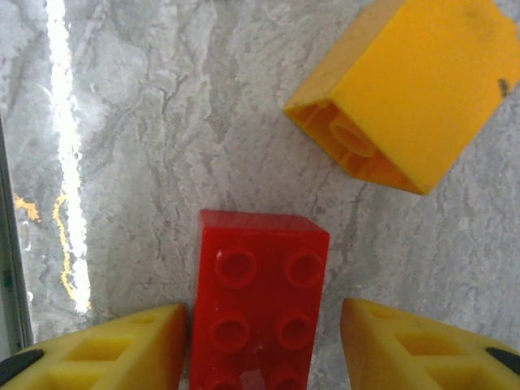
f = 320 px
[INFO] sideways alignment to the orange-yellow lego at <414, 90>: Right by 3.0 cm
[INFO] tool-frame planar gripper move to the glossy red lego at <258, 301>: Left by 0.2 cm, then up by 1.6 cm
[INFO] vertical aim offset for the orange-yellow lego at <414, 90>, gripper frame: Up by 6.4 cm
